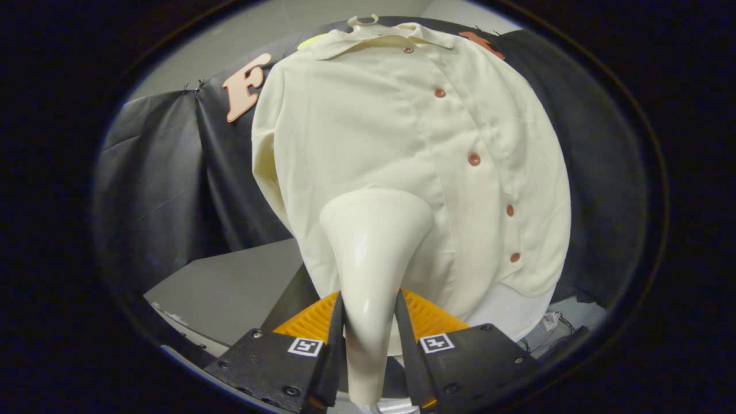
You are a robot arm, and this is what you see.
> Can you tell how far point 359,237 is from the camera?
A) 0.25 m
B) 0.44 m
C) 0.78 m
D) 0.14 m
D
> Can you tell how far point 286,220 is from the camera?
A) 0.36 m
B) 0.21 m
B
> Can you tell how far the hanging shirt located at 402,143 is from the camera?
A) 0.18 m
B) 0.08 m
A
